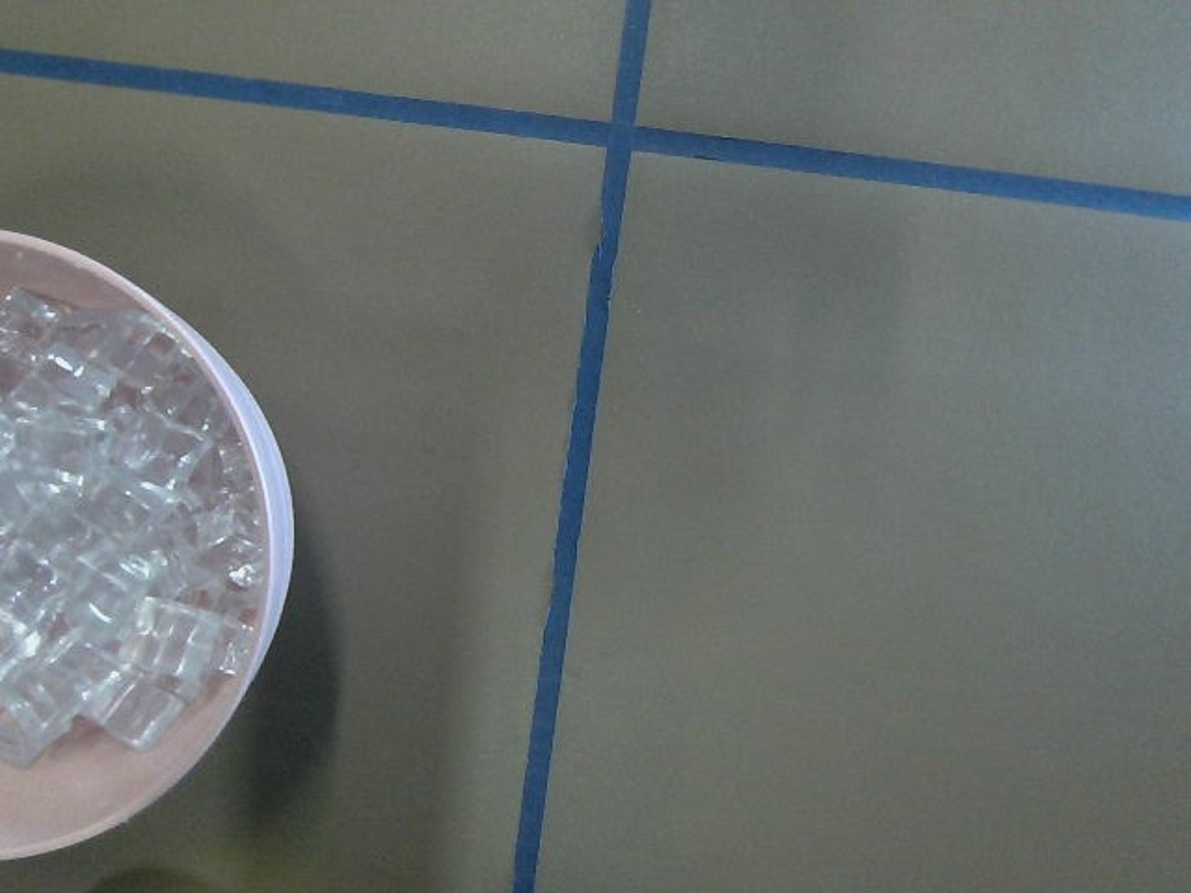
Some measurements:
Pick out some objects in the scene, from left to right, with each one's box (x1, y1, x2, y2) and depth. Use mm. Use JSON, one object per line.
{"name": "pink bowl", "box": [0, 231, 294, 860], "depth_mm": 307}
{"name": "clear plastic cube", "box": [95, 675, 186, 752], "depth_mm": 311}

